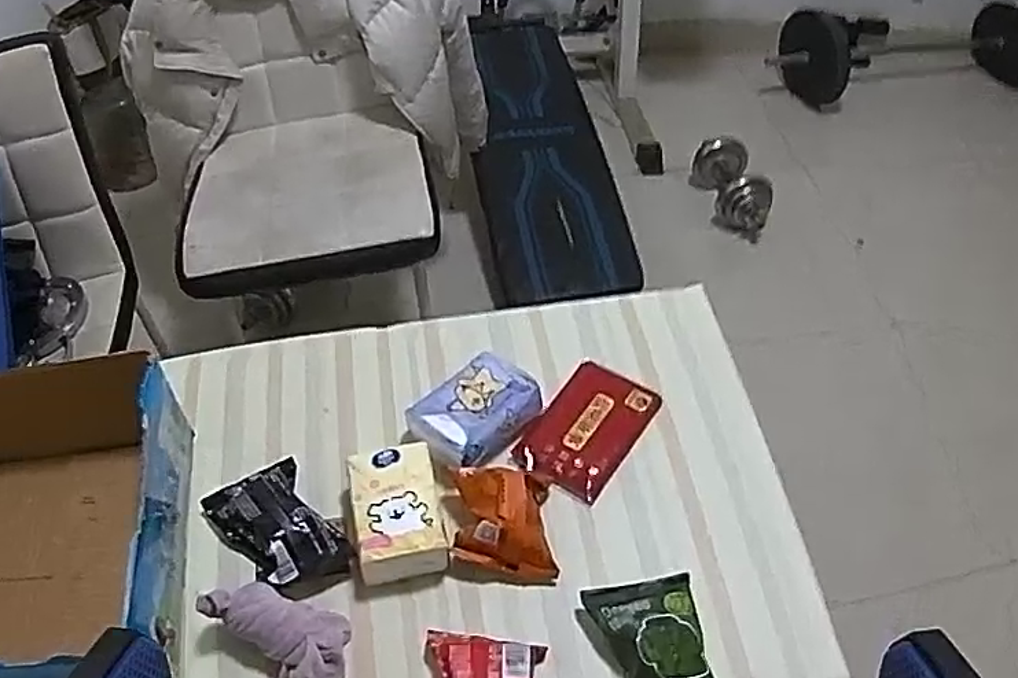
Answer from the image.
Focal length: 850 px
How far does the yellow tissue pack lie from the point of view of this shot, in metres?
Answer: I'd estimate 0.592 m.
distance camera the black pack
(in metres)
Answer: The black pack sits about 0.619 m away.
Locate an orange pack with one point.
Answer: column 500, row 519
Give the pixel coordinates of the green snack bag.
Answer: column 662, row 656
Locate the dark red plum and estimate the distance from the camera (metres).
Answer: I can't spot any dark red plum.
